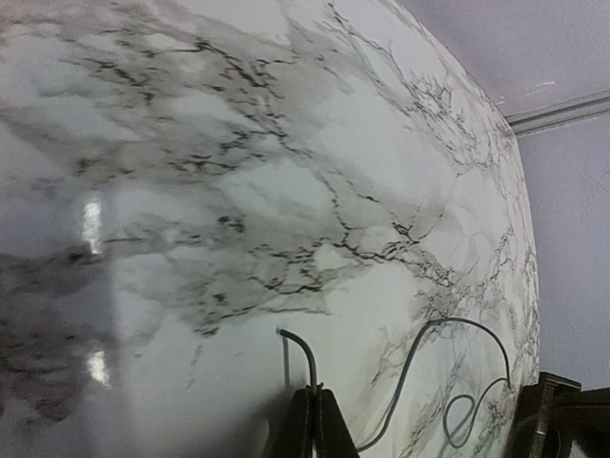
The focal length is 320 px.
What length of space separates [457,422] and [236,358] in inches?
6.80

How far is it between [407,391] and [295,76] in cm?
14.8

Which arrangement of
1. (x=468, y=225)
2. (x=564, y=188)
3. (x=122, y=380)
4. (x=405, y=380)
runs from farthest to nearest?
(x=564, y=188) → (x=468, y=225) → (x=405, y=380) → (x=122, y=380)

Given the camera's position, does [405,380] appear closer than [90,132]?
No

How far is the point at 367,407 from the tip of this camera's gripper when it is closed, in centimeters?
3.7

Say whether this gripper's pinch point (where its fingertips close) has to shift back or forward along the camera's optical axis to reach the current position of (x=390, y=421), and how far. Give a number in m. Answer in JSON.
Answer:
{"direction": "forward", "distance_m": 0.034}

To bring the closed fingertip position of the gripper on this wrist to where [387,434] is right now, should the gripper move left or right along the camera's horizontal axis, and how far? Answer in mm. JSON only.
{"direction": "right", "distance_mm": 34}

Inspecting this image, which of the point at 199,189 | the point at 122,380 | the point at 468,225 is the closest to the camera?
the point at 122,380

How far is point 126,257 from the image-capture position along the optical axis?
0.07 meters

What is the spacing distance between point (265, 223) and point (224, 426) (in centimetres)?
6.1

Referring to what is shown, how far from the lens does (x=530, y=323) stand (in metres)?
0.36

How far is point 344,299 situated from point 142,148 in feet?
0.28

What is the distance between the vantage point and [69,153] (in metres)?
0.06

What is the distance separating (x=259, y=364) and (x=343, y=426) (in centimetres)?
3.1

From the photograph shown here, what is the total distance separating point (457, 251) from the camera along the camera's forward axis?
7.56 inches

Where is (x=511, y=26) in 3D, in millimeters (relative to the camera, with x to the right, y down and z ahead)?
(220, -229, 254)

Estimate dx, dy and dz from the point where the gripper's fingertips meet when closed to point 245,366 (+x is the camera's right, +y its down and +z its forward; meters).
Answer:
(-0.020, -0.016, -0.007)

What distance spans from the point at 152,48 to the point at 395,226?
0.12 m

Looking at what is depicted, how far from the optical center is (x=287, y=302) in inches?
3.90

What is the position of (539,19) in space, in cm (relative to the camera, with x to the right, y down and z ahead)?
(24.7, -23.3, 23.2)

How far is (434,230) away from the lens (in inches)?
6.79

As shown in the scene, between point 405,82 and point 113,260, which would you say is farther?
point 405,82

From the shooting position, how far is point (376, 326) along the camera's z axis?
127 mm

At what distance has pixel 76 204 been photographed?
61 millimetres

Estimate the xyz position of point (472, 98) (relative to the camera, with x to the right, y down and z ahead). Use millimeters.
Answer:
(169, -143, 287)

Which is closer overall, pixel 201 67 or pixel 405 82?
pixel 201 67

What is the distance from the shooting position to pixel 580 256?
0.41 meters
